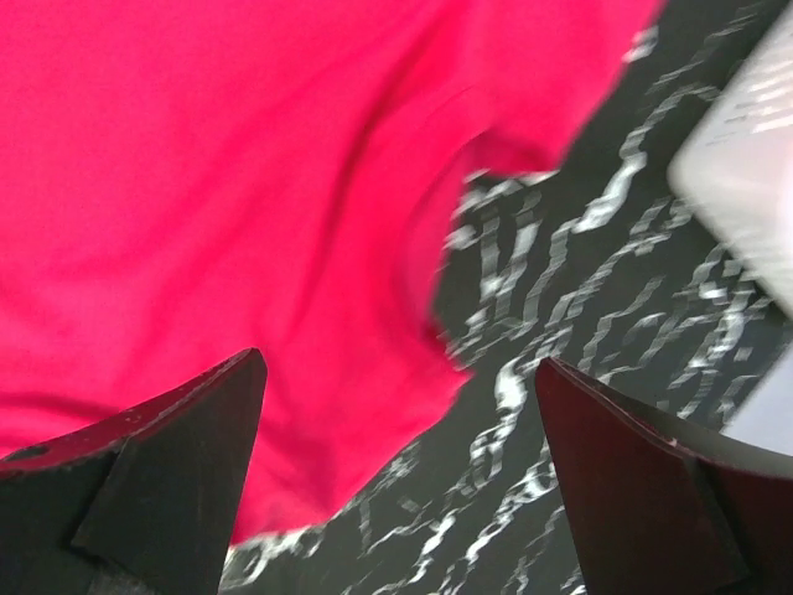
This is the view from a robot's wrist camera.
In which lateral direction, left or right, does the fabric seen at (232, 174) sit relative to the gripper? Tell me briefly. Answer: Left, as far as I can tell.
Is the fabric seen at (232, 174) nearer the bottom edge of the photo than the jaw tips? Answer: No.
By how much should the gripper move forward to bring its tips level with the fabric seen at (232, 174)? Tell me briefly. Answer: Approx. 0.101 m.
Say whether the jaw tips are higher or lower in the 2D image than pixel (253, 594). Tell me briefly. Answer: The jaw tips are higher in the 2D image.
